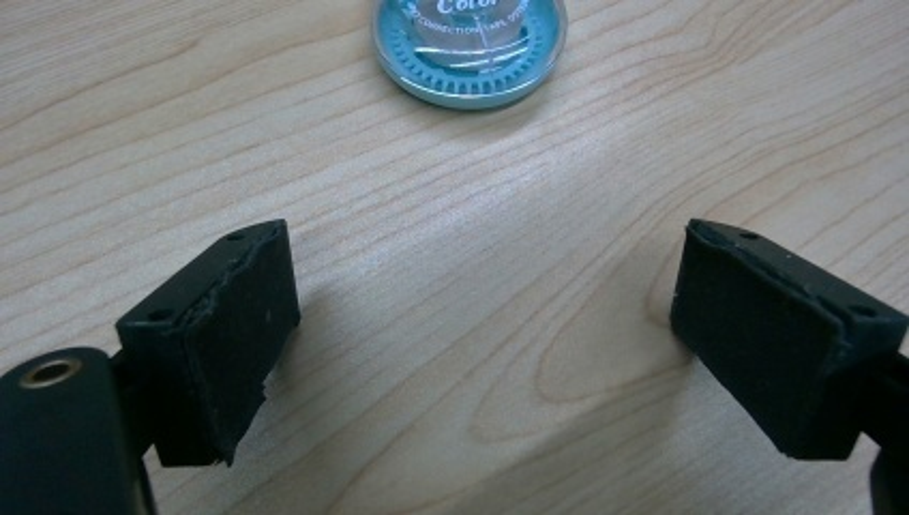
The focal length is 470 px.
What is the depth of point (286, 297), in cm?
8.7
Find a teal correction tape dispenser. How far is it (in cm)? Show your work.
Location: (468, 50)
Edges: (380, 54), (558, 54)
Apparent size = 558 - 380 = 178 px
Actual size ~ 4.8 cm
Distance = focal length * actual size / apparent size = 470 * 4.8 / 178 = 12.7 cm
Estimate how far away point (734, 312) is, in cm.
7.6
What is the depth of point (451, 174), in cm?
11.7
